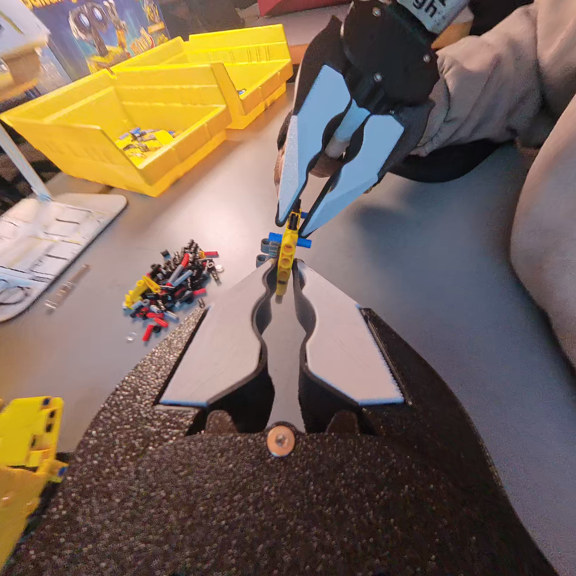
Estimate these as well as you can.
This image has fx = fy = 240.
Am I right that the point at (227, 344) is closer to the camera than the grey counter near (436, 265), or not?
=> yes
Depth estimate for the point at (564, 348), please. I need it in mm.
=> 151 mm
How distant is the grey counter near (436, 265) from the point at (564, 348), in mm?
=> 100 mm
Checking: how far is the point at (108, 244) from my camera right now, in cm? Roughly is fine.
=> 32 cm
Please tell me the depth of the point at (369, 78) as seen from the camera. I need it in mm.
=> 154 mm
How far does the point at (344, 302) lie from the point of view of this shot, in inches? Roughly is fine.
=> 4 in
